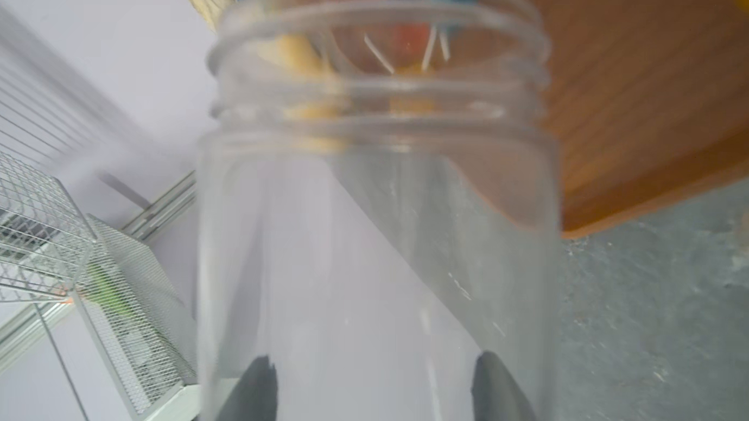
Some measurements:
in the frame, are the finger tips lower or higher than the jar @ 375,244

Lower.

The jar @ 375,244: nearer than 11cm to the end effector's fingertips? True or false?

True.

